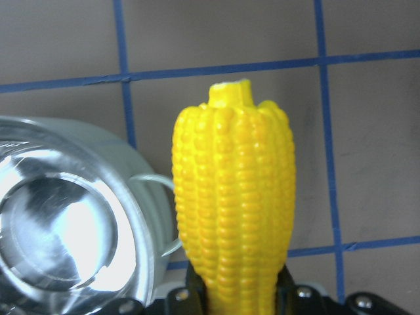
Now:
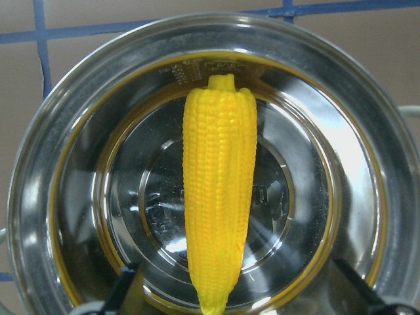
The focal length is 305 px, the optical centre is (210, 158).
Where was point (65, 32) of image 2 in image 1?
out of view
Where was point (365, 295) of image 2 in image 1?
on the gripper
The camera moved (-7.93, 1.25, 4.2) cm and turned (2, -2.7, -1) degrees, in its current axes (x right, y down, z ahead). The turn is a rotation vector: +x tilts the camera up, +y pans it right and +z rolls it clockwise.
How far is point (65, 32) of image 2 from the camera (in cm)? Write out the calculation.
Same point in image 1: out of view, so can't triangulate
Estimated depth ≈ 31.2 cm
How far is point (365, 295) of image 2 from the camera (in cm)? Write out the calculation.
Same point in image 1: it moves with the camera, so can't triangulate
Estimated depth ≈ 11.2 cm
